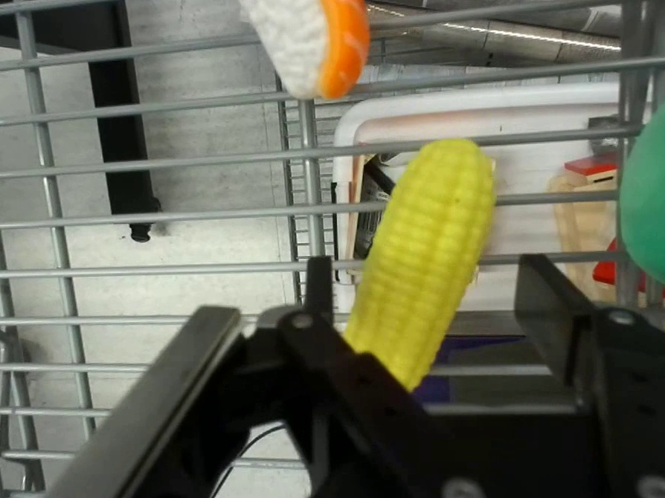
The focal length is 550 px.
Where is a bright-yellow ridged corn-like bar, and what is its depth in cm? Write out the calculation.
Position in the image: (422, 260)
Edge pixels: (373, 239), (472, 279)
Size in the image = √((472 - 373)² + (279 - 239)²) = 107 px
Physical size ≈ 3.1 cm
Distance from the camera = focal length · physical size / size in the image = 550 · 3.1 / 107 = 15.9 cm
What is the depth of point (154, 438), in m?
0.090
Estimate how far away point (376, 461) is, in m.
0.078
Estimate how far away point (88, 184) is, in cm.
97.6
